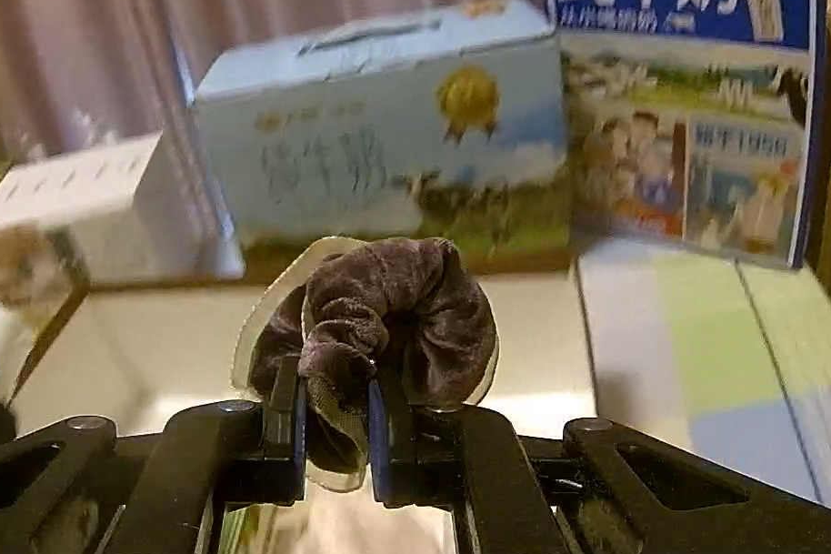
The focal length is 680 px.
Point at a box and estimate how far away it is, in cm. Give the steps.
Location: (425, 124)
Edge pixels: (210, 157), (564, 121)
Size in pixels = √((564 - 210)² + (157 - 121)²) = 356 px
Real size ≈ 27.2 cm
Depth = focal length · real size / size in pixels = 680 · 27.2 / 356 = 52.0 cm
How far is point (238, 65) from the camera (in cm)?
55.1
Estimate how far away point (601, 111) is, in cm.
52.7
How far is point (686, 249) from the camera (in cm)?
53.4
